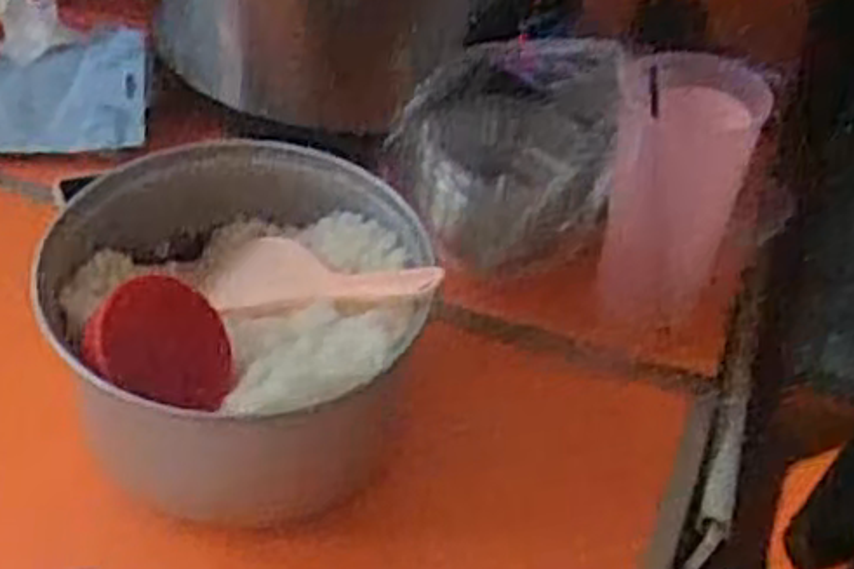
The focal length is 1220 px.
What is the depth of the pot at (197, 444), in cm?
75.8
